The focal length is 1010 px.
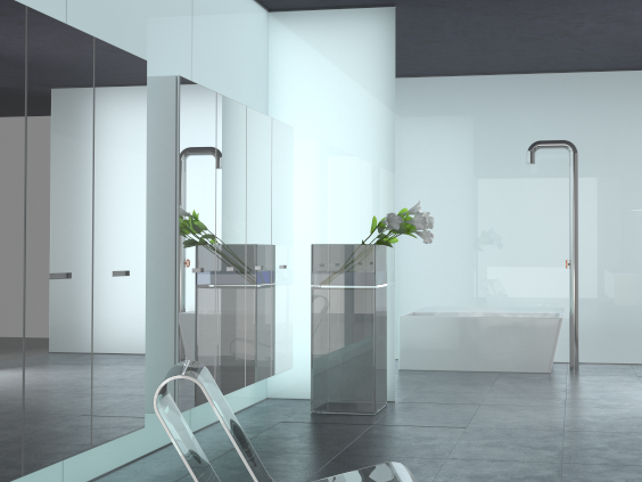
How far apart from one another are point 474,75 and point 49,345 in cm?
923

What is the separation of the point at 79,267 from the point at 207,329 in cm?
194

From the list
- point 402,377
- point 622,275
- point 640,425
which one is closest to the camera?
point 640,425

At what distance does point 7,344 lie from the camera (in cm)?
470

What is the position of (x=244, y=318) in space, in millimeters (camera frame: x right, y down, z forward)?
(-597, 605, 7963)

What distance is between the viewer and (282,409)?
30.1 feet

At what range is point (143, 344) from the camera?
20.2 feet

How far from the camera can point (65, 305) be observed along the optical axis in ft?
17.1

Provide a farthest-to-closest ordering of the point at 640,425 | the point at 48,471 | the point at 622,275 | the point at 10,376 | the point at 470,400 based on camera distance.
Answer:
the point at 622,275 > the point at 470,400 > the point at 640,425 > the point at 48,471 > the point at 10,376

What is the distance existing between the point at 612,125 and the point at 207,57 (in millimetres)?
6478

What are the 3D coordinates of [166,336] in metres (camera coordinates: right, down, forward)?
(-1.00, 0.62, 6.69)

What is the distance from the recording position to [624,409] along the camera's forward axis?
29.5 feet

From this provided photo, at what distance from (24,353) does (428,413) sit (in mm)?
4783

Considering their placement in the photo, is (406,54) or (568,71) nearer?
(406,54)

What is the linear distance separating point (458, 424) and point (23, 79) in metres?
4.84

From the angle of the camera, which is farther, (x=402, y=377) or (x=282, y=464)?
(x=402, y=377)

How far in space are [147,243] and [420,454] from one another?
2389mm

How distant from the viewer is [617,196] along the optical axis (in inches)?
502

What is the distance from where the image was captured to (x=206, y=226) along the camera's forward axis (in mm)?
7162

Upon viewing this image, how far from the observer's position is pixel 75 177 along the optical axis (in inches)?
210

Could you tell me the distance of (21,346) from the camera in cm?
481

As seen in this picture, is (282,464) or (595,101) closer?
(282,464)

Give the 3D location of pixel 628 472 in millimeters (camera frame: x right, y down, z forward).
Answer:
(1982, 1489, 6395)
